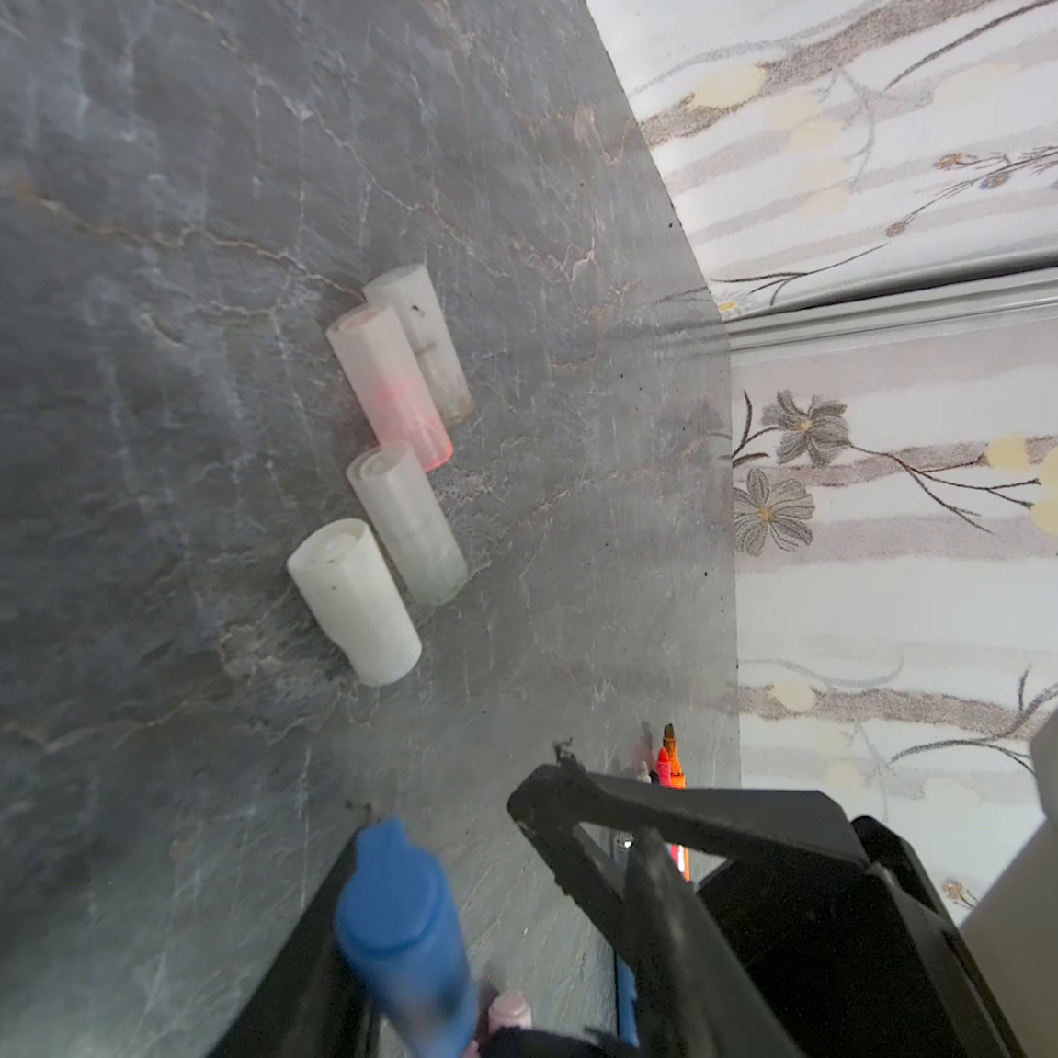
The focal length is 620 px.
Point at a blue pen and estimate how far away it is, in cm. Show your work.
Position in the image: (400, 913)
Endpoints: (347, 961), (461, 927)
Size in the image = √((461 − 347)² + (961 − 927)²) = 119 px
Actual size ≈ 1.3 cm
Depth = focal length × actual size / size in the image = 620 × 1.3 / 119 = 6.8 cm
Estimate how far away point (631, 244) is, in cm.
34.9
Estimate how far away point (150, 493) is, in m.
0.095
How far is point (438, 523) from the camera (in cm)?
14.1
